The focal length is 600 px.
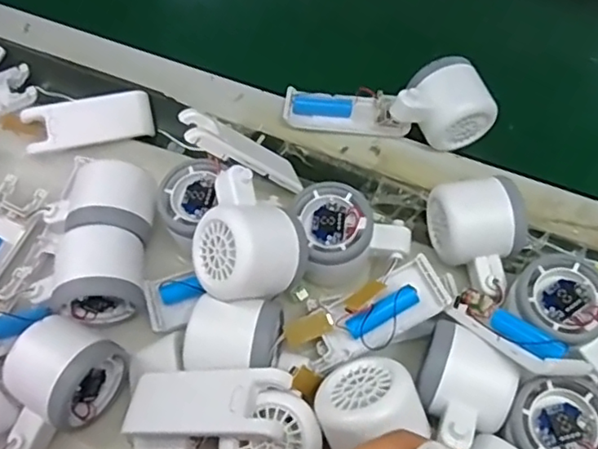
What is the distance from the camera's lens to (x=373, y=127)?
0.500m

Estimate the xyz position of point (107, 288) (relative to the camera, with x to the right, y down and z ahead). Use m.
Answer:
(-0.125, 0.042, 0.391)

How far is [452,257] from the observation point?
16.42 inches

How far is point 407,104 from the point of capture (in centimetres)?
45.2

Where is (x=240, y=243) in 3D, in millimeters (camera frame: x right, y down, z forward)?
(-35, 11, 353)

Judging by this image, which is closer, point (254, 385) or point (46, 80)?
point (254, 385)

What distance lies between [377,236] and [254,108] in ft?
0.580

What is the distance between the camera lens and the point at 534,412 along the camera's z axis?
345 millimetres

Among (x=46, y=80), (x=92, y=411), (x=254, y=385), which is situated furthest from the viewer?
(x=46, y=80)

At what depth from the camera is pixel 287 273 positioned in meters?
0.375

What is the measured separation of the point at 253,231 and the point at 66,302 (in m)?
0.134

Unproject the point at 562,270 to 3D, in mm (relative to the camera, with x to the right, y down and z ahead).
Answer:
(169, 30, 380)

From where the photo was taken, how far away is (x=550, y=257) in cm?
38.5

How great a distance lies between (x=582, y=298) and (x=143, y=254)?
303mm

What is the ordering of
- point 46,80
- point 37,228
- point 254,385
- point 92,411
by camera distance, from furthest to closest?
1. point 46,80
2. point 37,228
3. point 92,411
4. point 254,385

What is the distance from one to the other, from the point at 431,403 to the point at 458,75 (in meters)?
0.249

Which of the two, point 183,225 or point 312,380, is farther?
point 183,225

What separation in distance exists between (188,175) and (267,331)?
128 mm

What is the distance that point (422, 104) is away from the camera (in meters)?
0.454

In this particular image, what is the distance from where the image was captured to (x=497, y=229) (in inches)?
15.68

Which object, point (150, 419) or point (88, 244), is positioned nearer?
point (150, 419)

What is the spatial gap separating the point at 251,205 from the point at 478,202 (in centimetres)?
15.4

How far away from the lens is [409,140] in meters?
0.491
